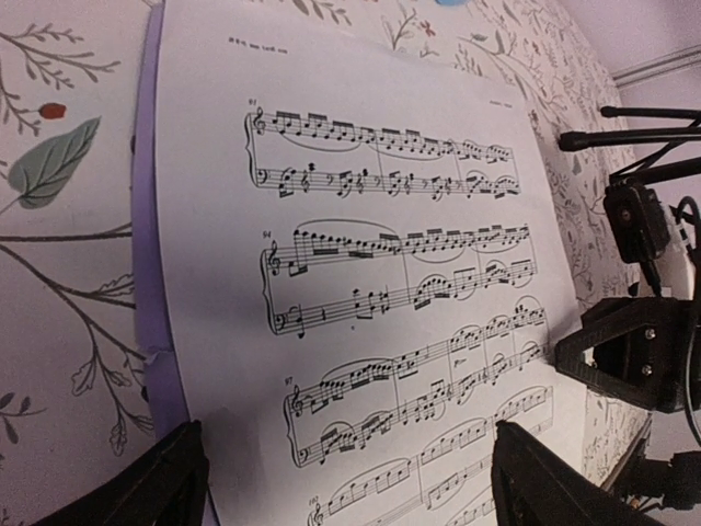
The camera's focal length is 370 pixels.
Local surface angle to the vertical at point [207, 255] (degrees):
89
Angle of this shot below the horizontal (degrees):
53
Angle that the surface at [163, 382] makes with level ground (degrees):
1
